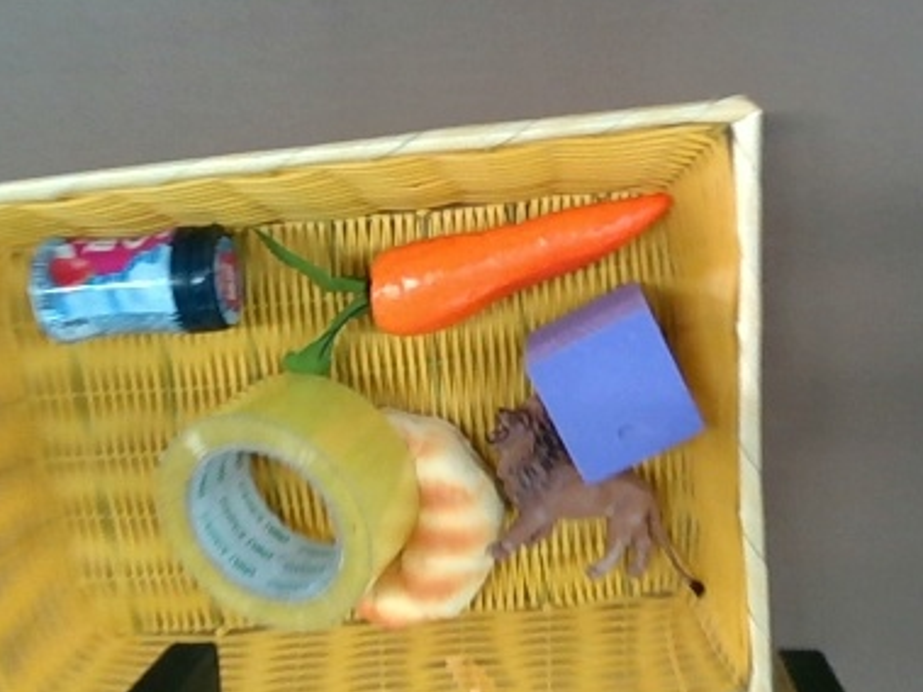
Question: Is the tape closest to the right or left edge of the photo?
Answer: Left.

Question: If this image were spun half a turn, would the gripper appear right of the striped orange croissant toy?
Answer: No.

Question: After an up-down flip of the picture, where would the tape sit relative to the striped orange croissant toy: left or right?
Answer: Left.

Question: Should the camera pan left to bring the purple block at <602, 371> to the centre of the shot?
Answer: No.

